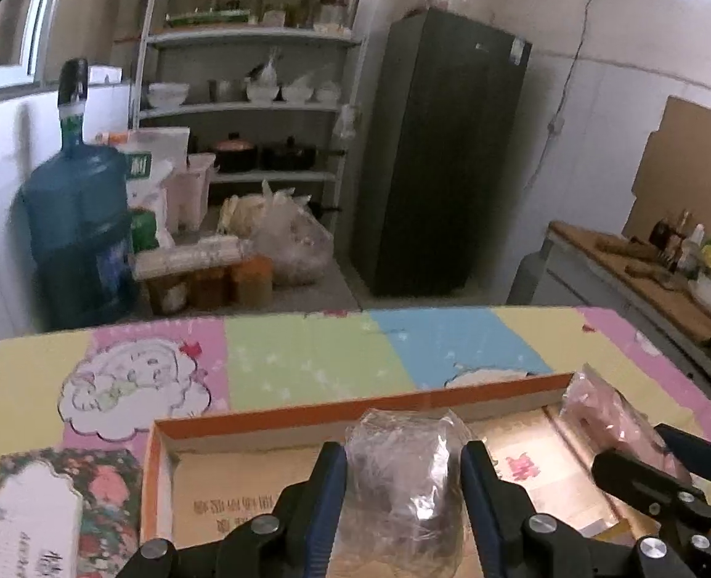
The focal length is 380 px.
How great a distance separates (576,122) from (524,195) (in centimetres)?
50.2

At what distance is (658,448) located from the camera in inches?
4.55

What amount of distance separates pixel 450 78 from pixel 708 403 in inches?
63.23

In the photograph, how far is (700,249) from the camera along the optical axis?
0.786 m

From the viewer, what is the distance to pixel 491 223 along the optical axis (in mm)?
2055

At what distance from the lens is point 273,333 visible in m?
0.297

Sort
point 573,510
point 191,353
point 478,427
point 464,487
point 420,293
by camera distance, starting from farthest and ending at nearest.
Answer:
1. point 420,293
2. point 191,353
3. point 478,427
4. point 573,510
5. point 464,487

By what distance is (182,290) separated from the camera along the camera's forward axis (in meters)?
0.781

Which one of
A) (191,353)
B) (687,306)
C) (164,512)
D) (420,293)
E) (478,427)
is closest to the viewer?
(164,512)

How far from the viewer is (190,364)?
0.253 meters

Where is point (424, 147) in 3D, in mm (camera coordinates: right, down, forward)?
(293, -657, 1634)

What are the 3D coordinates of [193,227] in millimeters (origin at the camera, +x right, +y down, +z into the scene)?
(-551, -225, 1196)

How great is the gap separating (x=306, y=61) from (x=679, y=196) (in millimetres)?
1773

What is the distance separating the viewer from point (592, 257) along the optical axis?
2.770 feet

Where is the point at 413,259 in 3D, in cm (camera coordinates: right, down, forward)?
(29.4, -15.5, 192.5)

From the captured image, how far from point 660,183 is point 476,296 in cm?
125.9

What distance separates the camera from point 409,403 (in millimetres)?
204

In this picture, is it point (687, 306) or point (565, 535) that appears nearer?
point (565, 535)

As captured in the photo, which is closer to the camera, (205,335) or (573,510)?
(573,510)

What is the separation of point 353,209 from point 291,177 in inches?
19.61

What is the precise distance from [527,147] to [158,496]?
81.52 inches

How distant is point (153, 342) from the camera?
0.268m

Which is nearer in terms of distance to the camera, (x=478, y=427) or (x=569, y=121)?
(x=478, y=427)
